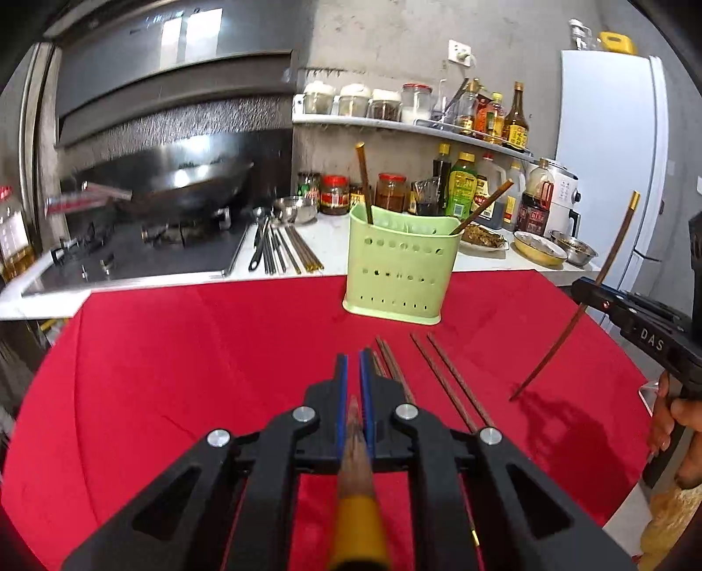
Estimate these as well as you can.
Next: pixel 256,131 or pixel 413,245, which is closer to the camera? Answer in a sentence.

In this photo, of pixel 256,131 and pixel 413,245, the one closer to the camera is pixel 413,245.

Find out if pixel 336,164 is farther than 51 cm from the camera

Yep.

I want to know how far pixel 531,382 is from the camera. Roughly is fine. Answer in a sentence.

From the look of it, pixel 531,382 is 27 cm from the camera.

